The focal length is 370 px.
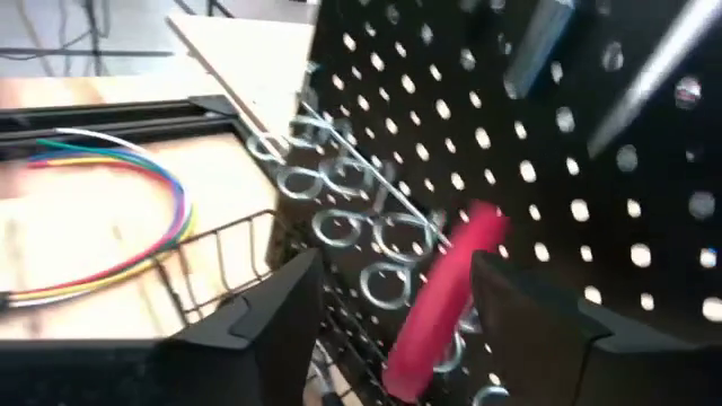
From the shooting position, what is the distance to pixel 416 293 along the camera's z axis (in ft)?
0.71

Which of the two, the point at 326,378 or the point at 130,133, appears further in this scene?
the point at 130,133

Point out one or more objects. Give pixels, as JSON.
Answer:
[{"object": "red T-handled driver", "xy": [445, 287]}]

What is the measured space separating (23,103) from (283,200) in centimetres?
42.0

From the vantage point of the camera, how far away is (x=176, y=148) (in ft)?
1.61

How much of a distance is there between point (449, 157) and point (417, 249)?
5.7 centimetres

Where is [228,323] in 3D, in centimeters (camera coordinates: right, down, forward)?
(-2.4, 2.1, 6.3)

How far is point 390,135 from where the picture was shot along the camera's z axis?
0.680 ft

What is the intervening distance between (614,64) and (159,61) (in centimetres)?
253.9

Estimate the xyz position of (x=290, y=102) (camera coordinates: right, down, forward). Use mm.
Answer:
(-146, -199, 704)

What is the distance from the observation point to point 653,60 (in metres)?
0.12

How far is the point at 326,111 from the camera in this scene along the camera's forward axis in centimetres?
24.2

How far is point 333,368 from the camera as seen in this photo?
31.9 centimetres

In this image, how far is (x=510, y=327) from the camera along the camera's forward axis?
8.3 centimetres

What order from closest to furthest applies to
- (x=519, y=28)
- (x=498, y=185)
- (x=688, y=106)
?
(x=688, y=106) < (x=519, y=28) < (x=498, y=185)

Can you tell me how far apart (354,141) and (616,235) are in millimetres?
147

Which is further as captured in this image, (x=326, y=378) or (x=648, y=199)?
(x=326, y=378)

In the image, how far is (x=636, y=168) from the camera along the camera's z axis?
0.13 m
